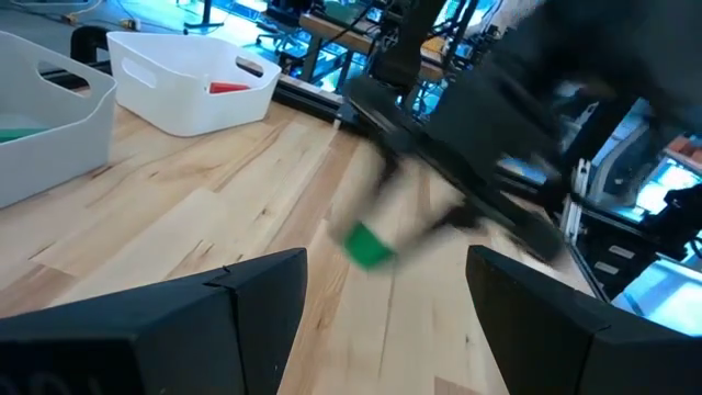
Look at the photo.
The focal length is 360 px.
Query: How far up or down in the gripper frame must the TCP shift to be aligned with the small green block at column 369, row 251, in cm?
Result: 6 cm down
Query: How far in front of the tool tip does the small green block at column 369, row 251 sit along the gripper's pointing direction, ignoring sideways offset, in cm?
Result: ~12 cm
